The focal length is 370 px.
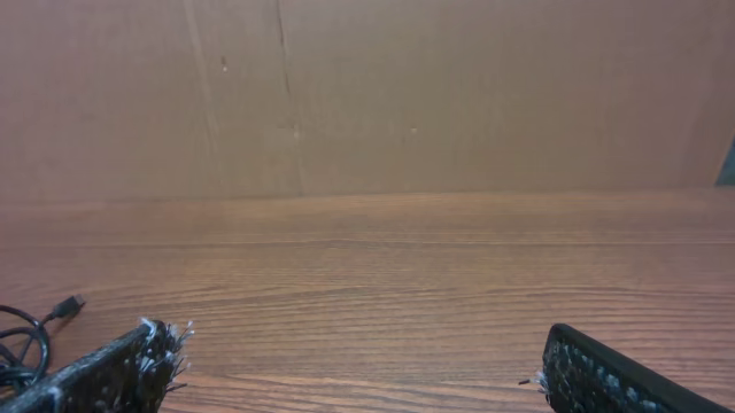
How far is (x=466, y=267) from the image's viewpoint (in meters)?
0.428

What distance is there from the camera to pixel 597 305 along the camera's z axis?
35.8 centimetres

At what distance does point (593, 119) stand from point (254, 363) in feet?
1.851

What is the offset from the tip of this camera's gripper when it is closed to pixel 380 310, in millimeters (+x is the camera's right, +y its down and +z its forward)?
(17, 71, 279)

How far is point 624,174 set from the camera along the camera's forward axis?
585 millimetres

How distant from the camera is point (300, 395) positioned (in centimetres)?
29.0

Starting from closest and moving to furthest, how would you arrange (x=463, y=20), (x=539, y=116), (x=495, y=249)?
(x=495, y=249) < (x=463, y=20) < (x=539, y=116)

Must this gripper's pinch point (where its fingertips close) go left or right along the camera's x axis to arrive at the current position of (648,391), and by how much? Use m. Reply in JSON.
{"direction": "right", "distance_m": 0.048}

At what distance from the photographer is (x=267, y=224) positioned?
563 mm

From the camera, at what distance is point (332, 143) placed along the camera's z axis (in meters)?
0.611

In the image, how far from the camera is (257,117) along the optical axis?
60.5 centimetres

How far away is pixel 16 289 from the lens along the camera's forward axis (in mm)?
450

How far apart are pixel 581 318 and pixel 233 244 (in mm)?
420

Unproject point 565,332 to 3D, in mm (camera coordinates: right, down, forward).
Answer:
(47, 30, 87)

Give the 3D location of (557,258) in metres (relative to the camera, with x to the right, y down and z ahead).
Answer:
(0.226, 0.063, 0.433)

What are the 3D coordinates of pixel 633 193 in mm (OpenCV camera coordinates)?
(417, -17, 572)

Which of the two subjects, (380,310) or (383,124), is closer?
(380,310)

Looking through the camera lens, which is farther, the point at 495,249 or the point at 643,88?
the point at 643,88

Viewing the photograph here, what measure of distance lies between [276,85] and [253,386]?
0.439 meters

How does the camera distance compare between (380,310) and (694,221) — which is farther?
(694,221)

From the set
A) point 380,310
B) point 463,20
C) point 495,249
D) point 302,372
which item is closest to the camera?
point 302,372

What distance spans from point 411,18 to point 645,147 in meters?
0.406

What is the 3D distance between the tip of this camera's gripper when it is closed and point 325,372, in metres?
0.241

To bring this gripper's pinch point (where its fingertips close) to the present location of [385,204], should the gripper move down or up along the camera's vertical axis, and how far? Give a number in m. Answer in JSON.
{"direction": "up", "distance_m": 0.034}

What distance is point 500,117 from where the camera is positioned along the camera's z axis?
568 mm

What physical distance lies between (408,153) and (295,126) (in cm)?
18.8

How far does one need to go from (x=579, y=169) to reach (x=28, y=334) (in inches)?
29.11
